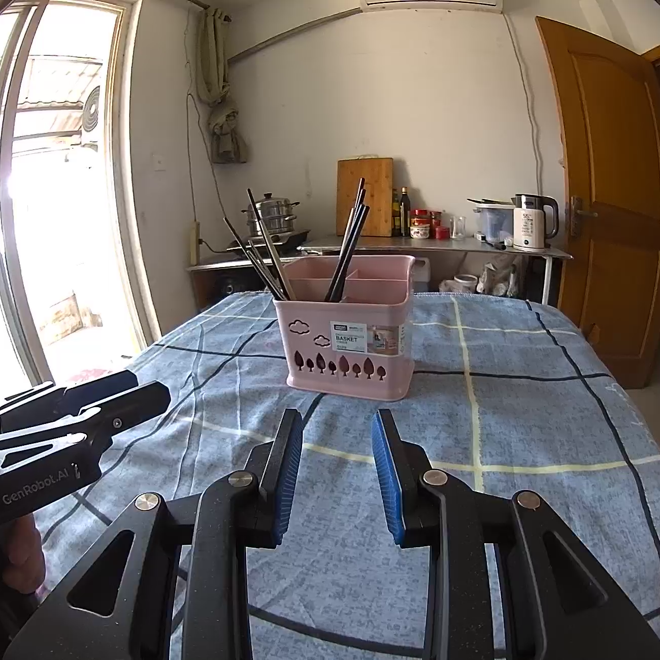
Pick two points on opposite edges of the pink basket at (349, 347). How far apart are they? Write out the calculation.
Real size: about 14.2 cm
Opposite edges: (280, 327), (410, 328)
Size in pixels = sqrt((410 - 280)^2 + (328 - 327)^2) = 130 px
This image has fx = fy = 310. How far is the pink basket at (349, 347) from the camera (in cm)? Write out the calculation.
Depth = focal length * real size / size in pixels = 310 * 14.2 / 130 = 33.9 cm
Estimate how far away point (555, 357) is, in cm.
36.1
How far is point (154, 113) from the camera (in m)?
1.034
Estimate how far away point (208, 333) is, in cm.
54.8
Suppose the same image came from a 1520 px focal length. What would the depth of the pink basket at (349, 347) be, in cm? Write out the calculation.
Depth = focal length * real size / size in pixels = 1520 * 14.2 / 130 = 166.0 cm
